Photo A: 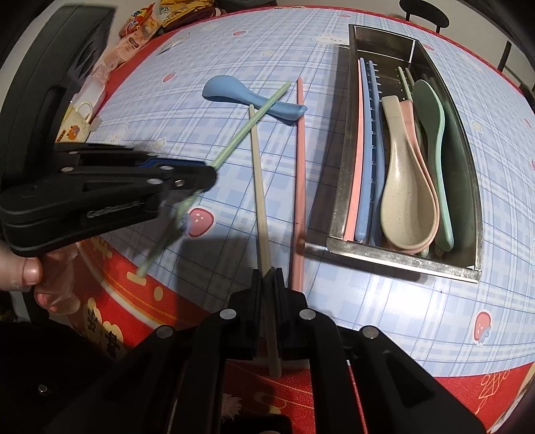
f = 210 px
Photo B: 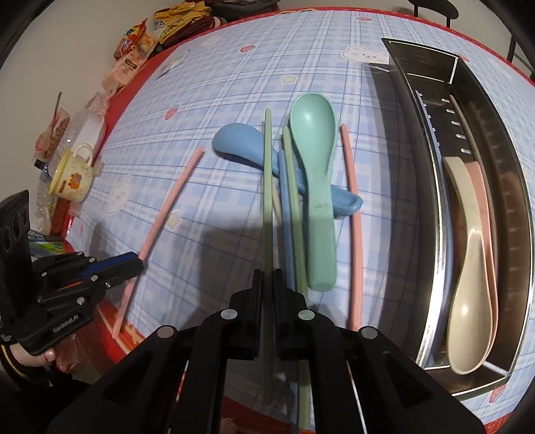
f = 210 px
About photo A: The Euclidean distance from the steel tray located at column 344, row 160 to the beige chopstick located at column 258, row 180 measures 7 cm.
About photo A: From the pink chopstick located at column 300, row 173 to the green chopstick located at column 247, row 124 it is 7 cm.
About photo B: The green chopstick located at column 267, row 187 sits 14 cm from the camera.
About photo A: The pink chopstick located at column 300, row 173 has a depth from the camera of 14 cm.
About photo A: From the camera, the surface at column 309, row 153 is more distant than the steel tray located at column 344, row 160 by 5 cm.
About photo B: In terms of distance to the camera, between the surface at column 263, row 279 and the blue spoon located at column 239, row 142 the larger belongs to the blue spoon located at column 239, row 142.
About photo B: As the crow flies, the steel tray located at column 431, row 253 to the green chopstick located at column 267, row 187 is 11 cm.
